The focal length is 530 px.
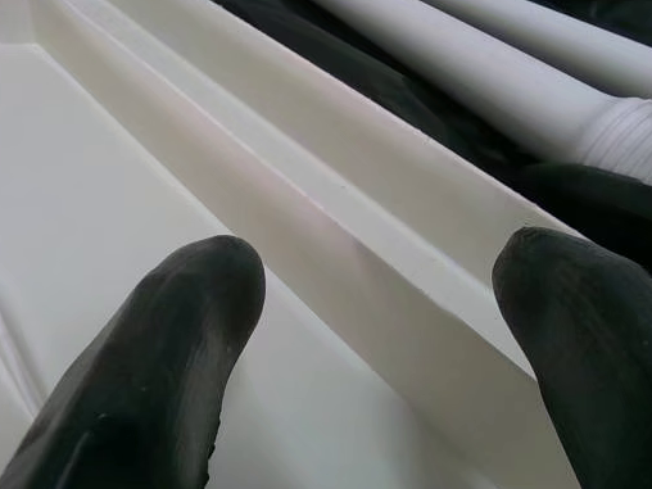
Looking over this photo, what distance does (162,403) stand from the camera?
0.060 m

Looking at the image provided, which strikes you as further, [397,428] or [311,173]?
[311,173]

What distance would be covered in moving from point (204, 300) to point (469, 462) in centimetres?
7.6

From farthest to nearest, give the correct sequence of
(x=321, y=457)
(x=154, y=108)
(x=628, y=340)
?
(x=154, y=108), (x=321, y=457), (x=628, y=340)

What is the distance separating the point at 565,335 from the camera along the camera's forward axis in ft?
0.244

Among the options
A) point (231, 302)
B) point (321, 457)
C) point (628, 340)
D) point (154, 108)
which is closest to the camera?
point (628, 340)

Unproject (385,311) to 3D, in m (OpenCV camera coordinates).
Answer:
(0.014, 0.016, 0.126)

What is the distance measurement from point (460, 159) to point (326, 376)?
0.249 ft

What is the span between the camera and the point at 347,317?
0.442 feet

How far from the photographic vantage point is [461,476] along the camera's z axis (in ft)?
0.376

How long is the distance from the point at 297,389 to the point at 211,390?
0.177ft

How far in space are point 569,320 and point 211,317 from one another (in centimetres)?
5.2

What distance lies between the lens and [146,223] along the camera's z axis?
15.9cm

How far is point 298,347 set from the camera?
135 millimetres

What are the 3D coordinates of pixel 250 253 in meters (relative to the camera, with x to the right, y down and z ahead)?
(-0.014, 0.002, 0.100)

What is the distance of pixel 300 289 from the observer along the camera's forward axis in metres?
0.143

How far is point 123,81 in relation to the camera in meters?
0.189

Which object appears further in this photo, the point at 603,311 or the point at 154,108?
the point at 154,108

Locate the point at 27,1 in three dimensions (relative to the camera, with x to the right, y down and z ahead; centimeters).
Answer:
(-12.8, -10.4, 21.8)

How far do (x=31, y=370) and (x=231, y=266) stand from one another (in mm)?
60

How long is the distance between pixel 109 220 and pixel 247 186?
0.044 metres

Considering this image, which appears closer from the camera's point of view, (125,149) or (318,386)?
(318,386)

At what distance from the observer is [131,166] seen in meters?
0.179
